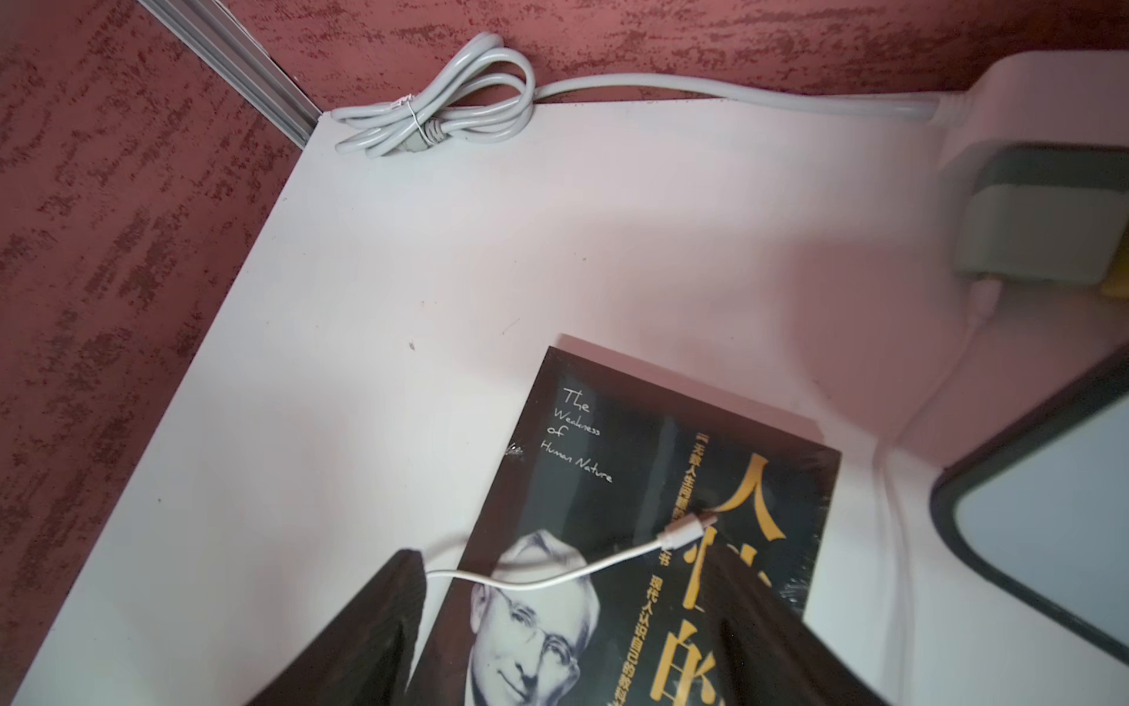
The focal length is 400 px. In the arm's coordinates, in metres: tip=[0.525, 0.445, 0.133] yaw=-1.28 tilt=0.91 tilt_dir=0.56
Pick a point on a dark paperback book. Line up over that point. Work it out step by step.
Dark paperback book: pixel (641, 611)
Where the gripper would land: (627, 552)
Offset right in the image ≈ 0.005 m
Offset up in the image ≈ -0.021 m
Image right, in the arm's axes = (cos(yaw), sin(yaw)) = (cos(-1.28), sin(-1.28)) = (0.287, -0.958)
Image up, in the arm's axes = (-sin(yaw), cos(yaw)) = (0.958, 0.287)
Move = offset right × image right + offset up × image up = 0.005 × (0.287, -0.958) + (-0.021) × (0.958, 0.287) = (-0.019, -0.011) m
Goal = tip + move = (0.525, 0.445) + (-0.019, -0.011) = (0.506, 0.434) m
Distance to move = √((-0.019)² + (-0.011)²) = 0.022 m
Lined up already (within 0.02 m)? 0.022 ≥ 0.02, so no
